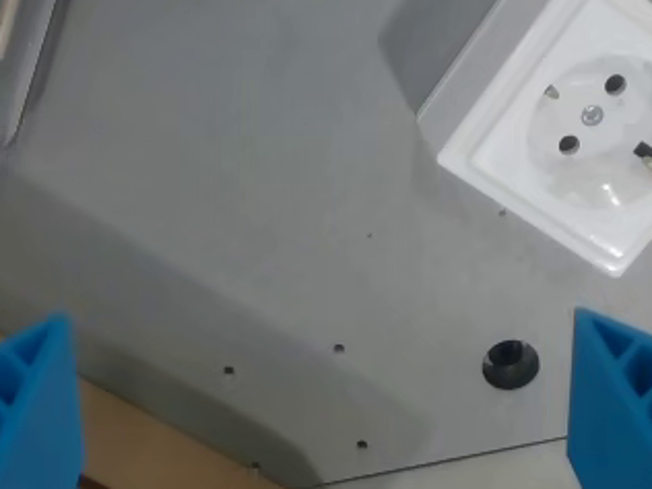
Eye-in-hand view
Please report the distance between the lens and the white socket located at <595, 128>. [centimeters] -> 33.6 centimeters
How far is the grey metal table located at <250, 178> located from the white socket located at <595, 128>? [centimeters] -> 10.2 centimeters
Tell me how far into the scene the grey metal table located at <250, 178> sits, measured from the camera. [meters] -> 0.373 meters
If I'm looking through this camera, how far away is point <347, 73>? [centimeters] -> 36.2 centimeters
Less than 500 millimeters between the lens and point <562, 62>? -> Yes
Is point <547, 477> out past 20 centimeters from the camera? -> Yes
